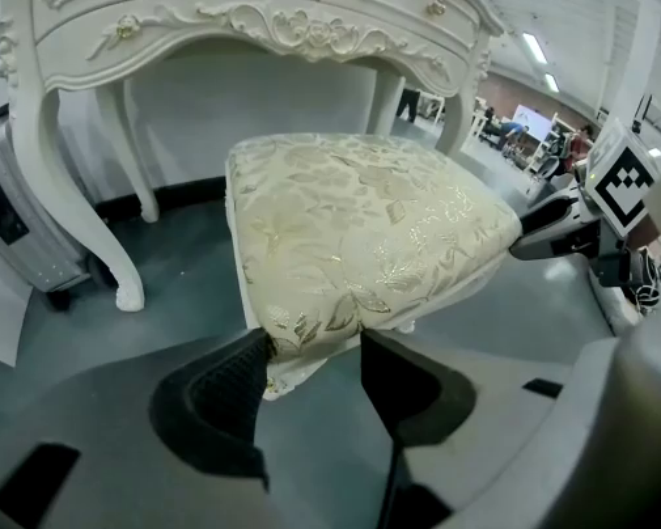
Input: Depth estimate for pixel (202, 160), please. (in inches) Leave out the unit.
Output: 22.2
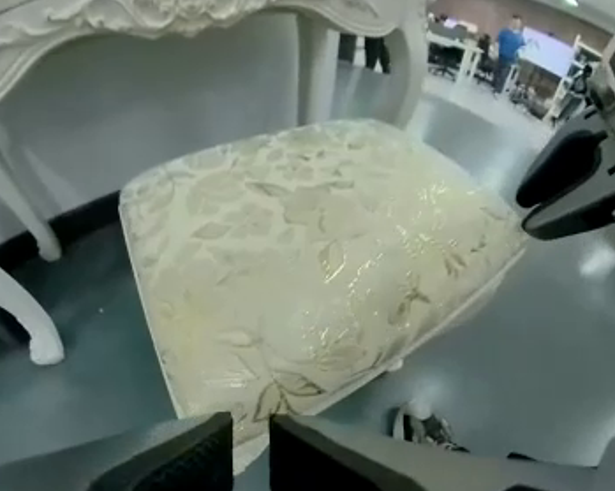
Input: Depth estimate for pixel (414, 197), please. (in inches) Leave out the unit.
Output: 8.4
